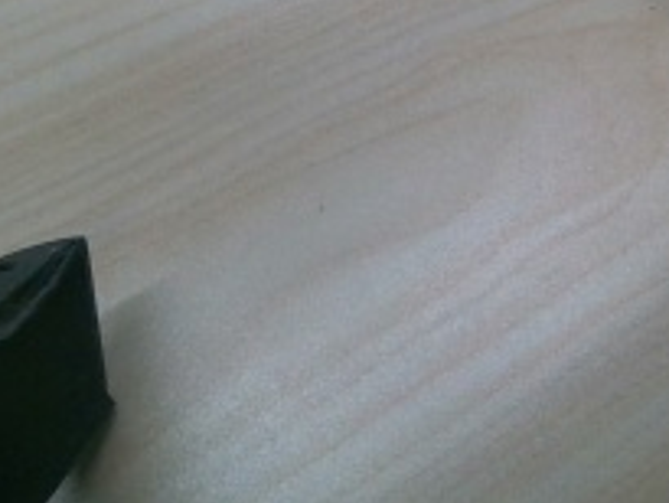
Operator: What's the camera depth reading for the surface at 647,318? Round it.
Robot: 10 centimeters
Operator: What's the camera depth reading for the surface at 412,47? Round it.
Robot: 12 centimeters
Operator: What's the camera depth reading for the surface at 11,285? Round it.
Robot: 7 centimeters
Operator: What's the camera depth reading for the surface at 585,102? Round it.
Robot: 12 centimeters
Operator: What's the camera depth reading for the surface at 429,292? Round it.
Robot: 11 centimeters
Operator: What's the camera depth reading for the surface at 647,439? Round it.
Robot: 10 centimeters
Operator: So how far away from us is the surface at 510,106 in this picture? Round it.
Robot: 12 centimeters
